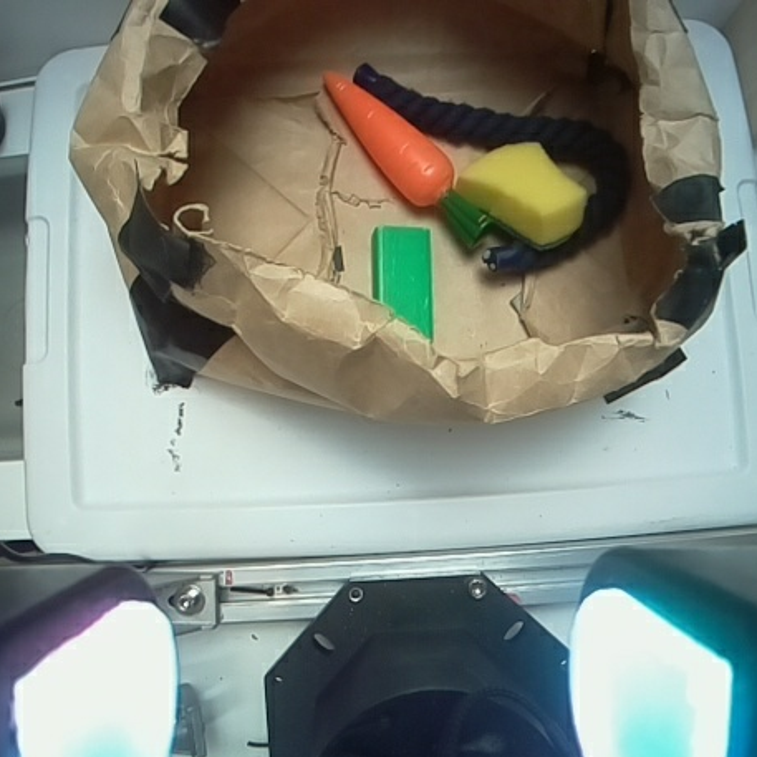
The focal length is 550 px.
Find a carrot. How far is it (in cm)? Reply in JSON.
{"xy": [391, 138], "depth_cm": 28.2}
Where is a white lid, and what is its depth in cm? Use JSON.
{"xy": [398, 466], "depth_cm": 29.0}
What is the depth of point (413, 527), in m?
0.287
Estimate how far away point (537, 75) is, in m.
0.291
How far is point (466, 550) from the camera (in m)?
0.288
